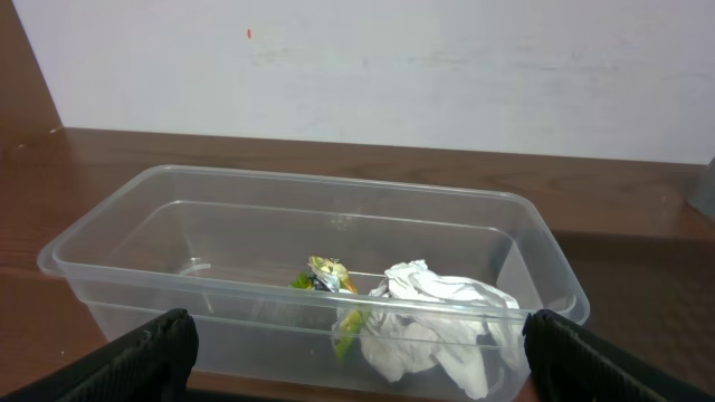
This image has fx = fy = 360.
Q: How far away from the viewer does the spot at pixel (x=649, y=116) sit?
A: around 56.8 centimetres
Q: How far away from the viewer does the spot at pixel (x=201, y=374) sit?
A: around 25.5 centimetres
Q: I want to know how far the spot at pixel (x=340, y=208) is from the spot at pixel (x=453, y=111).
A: around 35.0 centimetres
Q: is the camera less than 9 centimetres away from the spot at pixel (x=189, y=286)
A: no
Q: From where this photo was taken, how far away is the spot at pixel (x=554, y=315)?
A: around 8.8 centimetres
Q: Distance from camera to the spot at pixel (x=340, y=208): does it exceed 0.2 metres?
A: yes
